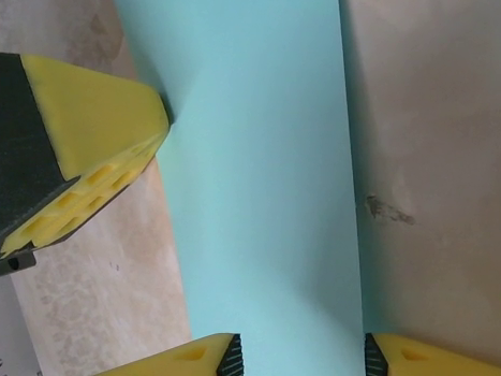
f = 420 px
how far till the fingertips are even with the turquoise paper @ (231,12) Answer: 4.6 centimeters
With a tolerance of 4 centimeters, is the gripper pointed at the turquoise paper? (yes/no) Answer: no
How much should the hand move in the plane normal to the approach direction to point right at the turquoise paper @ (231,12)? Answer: 1.8 centimeters to the left / 6.7 centimeters up
